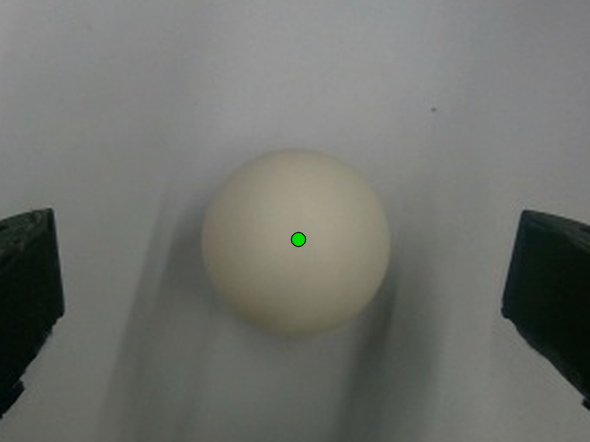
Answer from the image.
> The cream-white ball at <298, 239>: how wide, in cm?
That'd be about 3.8 cm.
